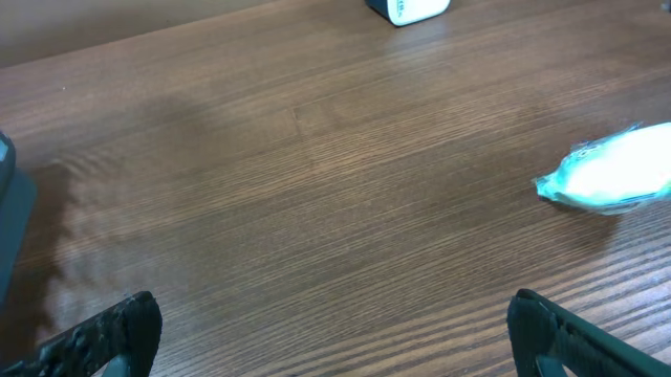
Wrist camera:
Say the depth of point [467, 353]. (Unit: cm)
~17.7 centimetres
Compute the depth of point [72, 191] in camera coordinates. (Unit: cm)
~29.1 centimetres
Is point [607, 301] further away from the camera than point [562, 108]? (Y/N)
N
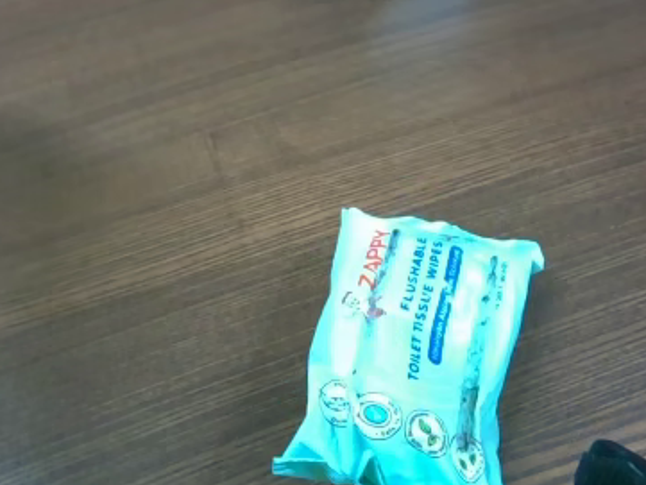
Say the depth of point [333, 475]. (Unit: cm)
~18.4 centimetres
Compute the depth of point [539, 357] in camera coordinates. (Unit: cm)
~22.2 centimetres
Is point [330, 119] further away from the camera than point [425, 421]? (Y/N)
Y
